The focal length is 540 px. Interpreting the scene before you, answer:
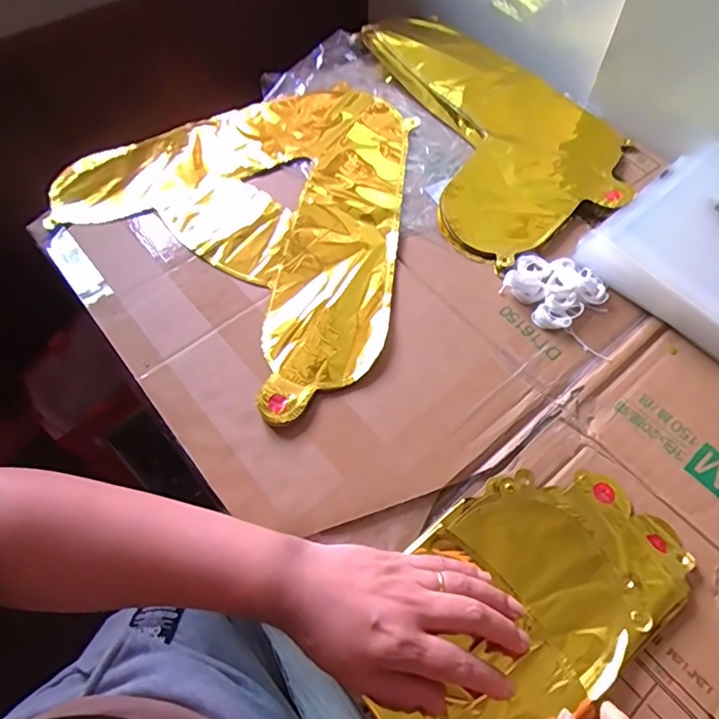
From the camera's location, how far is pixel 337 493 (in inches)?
15.74

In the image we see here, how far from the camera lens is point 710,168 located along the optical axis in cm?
54.3

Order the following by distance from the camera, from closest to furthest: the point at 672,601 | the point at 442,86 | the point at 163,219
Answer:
the point at 672,601, the point at 163,219, the point at 442,86

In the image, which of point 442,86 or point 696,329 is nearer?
point 696,329

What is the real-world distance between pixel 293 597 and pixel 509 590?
0.148 meters

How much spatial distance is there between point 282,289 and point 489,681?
1.124 ft

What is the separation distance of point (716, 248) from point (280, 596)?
0.475 metres

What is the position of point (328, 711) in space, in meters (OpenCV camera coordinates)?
(-0.030, 0.337, 0.519)

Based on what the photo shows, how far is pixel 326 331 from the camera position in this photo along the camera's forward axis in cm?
47.1

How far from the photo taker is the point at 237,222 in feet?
1.758

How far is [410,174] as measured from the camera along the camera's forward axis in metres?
0.575

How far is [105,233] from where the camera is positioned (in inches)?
21.40

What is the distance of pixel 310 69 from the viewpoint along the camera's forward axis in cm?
68.1

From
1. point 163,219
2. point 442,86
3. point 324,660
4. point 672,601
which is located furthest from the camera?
point 442,86

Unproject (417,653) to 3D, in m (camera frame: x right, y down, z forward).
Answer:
(0.033, 0.169, 0.311)

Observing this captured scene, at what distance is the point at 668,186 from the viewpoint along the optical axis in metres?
0.533

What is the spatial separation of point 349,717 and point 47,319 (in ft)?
2.459

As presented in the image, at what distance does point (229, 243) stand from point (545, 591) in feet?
1.318

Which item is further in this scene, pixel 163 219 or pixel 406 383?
pixel 163 219

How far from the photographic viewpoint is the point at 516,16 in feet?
2.681

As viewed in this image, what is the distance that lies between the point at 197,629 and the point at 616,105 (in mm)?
705

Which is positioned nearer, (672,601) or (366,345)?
(672,601)

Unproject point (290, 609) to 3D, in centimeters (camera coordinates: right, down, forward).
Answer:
(-4.1, 15.1, 32.6)
